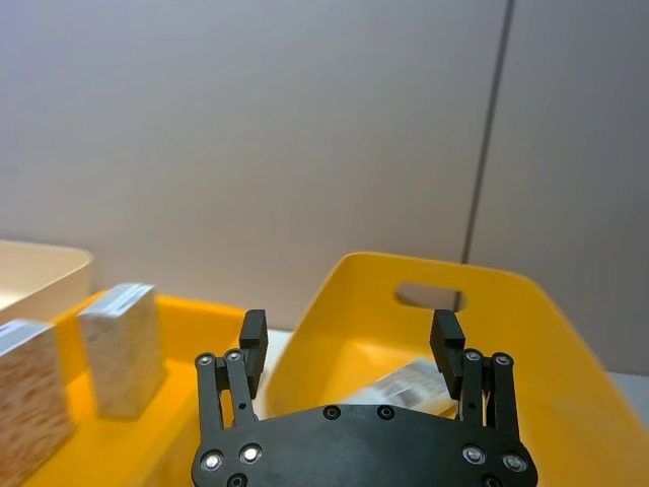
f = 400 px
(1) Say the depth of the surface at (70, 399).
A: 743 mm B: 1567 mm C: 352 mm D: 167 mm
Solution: C: 352 mm
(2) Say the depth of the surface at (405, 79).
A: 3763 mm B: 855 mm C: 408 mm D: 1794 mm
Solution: C: 408 mm
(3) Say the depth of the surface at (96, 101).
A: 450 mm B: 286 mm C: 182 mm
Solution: A: 450 mm
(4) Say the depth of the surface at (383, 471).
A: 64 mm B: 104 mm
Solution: B: 104 mm
